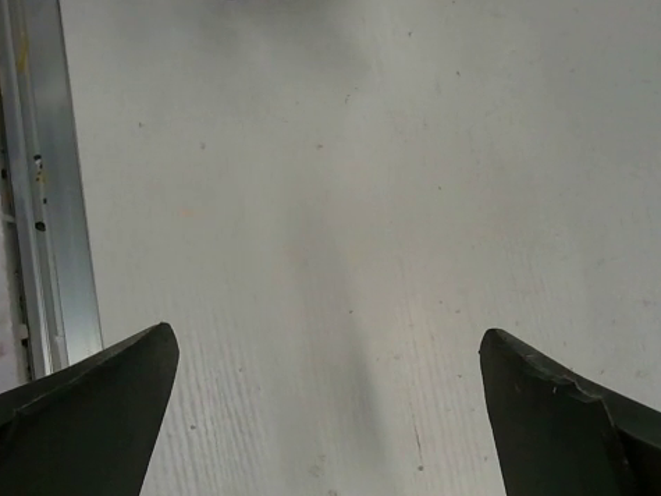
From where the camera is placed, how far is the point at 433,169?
0.313 meters

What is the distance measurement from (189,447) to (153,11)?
251 mm

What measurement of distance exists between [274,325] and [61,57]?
0.203m

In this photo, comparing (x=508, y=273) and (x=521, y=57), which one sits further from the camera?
(x=521, y=57)

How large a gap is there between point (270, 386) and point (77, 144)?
0.575 ft

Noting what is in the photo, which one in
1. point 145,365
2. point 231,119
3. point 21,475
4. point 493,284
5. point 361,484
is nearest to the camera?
point 21,475

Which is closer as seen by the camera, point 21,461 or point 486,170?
point 21,461

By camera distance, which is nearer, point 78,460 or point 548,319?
point 78,460

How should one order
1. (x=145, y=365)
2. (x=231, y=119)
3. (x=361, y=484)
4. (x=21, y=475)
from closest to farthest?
(x=21, y=475)
(x=145, y=365)
(x=361, y=484)
(x=231, y=119)

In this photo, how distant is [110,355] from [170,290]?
18.4 centimetres

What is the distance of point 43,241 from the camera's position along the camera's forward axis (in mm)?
309

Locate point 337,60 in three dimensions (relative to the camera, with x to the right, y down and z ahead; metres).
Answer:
(0.004, -0.109, 0.327)

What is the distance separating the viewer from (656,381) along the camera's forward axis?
28.8cm

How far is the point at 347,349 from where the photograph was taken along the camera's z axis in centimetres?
29.1

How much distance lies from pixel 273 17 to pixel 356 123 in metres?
0.083

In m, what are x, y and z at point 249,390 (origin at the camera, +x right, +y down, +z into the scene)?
(-0.043, 0.076, 0.286)

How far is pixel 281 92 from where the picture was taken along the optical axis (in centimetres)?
32.2

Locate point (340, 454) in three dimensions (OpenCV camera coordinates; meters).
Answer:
(0.005, 0.108, 0.279)

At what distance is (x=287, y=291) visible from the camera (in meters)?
0.297

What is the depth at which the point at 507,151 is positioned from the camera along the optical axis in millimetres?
315

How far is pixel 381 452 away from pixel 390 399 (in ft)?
0.091

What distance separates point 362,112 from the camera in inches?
12.59

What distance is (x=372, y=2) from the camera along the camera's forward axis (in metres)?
0.335
